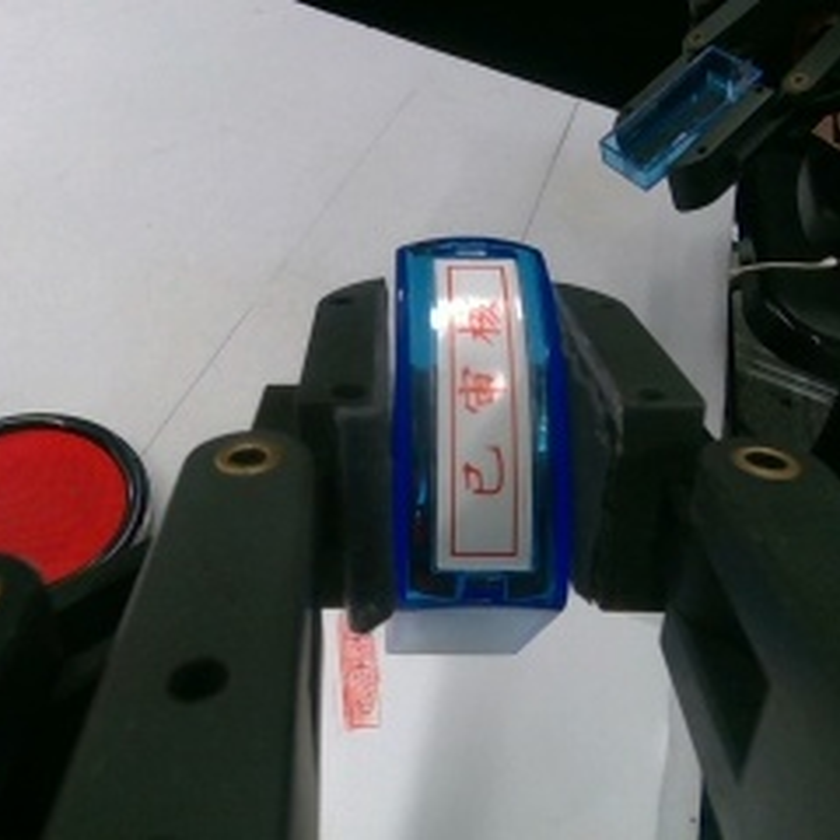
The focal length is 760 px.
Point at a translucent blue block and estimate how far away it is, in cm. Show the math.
Location: (673, 117)
Edges: (620, 170), (734, 56)
Span in the image = √((734 - 620)² + (170 - 56)²) = 161 px
True span ≈ 5.1 cm
Depth = focal length × true span / span in the image = 760 × 5.1 / 161 = 24.1 cm
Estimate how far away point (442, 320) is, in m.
0.086
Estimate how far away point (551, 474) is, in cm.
8.8
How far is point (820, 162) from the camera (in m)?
0.325
